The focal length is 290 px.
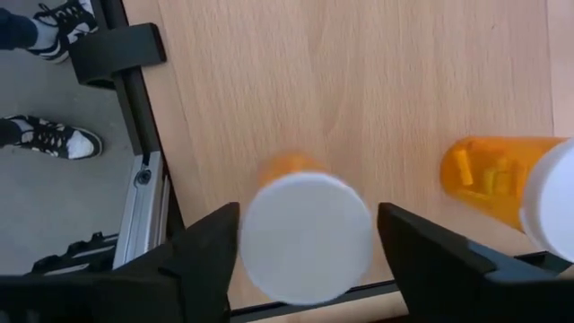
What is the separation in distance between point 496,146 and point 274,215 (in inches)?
4.37

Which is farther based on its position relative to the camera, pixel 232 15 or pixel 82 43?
pixel 82 43

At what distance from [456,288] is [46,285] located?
0.247ft

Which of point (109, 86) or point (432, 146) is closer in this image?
point (432, 146)

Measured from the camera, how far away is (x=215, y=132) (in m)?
0.16

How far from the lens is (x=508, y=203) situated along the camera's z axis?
113 millimetres

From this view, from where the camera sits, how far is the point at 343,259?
0.09 m

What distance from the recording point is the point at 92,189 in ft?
3.28

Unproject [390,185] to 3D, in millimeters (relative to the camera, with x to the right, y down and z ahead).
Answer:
(59, 12, 163)

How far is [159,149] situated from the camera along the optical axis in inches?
7.67

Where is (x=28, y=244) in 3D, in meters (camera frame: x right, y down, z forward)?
(-0.907, 0.285, 1.020)

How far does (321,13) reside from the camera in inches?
5.85

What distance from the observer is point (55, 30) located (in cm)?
88.0

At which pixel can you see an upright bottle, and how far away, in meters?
(305, 235), 0.093 meters

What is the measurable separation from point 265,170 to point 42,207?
119.2 cm

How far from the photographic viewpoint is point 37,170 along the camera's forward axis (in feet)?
3.23

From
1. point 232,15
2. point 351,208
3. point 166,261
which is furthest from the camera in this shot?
point 232,15

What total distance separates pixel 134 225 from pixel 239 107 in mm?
97
